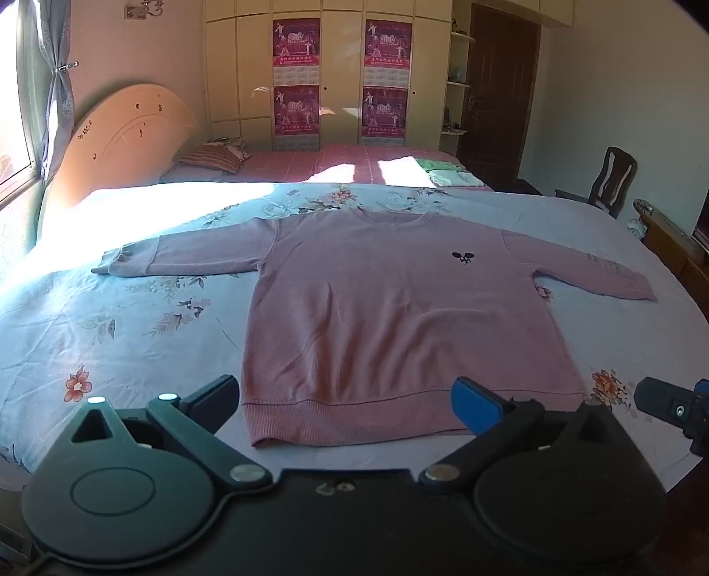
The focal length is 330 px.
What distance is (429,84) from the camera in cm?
229.7

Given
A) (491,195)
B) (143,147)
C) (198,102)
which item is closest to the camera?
(491,195)

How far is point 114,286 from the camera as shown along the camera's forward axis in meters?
0.489

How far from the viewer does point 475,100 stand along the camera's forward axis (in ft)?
8.873

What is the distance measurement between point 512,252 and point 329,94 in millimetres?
2395

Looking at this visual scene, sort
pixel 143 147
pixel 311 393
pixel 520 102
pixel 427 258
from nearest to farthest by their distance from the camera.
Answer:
pixel 311 393, pixel 427 258, pixel 143 147, pixel 520 102

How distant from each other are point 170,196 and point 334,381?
2.440ft

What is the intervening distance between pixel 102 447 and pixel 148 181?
6.301 ft

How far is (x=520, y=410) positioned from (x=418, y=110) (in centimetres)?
295.0

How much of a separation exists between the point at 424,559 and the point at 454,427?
306 millimetres

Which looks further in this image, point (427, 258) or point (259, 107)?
point (259, 107)

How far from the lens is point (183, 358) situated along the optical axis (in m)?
0.380

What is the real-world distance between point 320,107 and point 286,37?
68.9 centimetres

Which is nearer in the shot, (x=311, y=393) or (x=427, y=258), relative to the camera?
(x=311, y=393)

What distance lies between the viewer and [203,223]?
68.9 cm

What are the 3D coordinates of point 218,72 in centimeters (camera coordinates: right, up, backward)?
(-105.1, 186.9, -206.9)

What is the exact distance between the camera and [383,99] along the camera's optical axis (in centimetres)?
237.8

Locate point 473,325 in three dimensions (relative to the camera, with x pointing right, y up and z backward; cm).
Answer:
(17.6, -3.5, -43.3)

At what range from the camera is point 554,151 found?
2.615m

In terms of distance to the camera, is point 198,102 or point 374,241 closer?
point 374,241

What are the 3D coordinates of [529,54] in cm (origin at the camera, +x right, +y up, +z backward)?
(192.4, 258.0, -232.2)

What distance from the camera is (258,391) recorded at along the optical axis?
0.347 meters

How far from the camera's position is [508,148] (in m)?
3.037
